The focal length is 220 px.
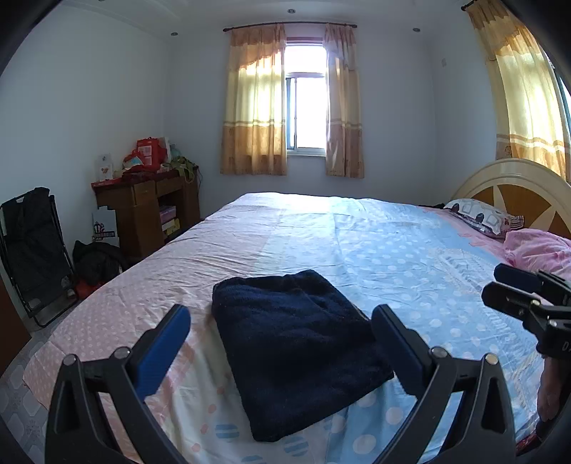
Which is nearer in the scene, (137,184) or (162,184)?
(137,184)

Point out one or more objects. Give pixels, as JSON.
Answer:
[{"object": "dark navy knitted garment", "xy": [296, 349]}, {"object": "bed", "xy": [392, 250]}, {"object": "pillow", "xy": [478, 214]}]

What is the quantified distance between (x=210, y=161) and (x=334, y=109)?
1.498 m

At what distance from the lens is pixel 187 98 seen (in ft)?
6.981

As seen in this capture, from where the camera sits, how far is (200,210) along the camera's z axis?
256.3cm

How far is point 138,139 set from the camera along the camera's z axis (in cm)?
191.1

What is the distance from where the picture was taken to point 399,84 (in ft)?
5.385

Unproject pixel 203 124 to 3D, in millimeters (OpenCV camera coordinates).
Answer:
(-891, -1423, 2214)

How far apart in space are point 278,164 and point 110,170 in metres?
1.692

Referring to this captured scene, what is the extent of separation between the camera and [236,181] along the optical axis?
7.766 feet

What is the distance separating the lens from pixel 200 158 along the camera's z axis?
2357 millimetres

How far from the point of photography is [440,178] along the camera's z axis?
182.8 cm

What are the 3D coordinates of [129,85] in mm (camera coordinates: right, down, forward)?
(-1655, -1765, 1502)

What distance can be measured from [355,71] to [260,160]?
145.5 centimetres

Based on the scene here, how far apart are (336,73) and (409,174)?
131.8 cm

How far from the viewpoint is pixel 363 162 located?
6.570ft

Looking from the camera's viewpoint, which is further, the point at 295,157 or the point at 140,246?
the point at 295,157

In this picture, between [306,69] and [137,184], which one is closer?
[137,184]
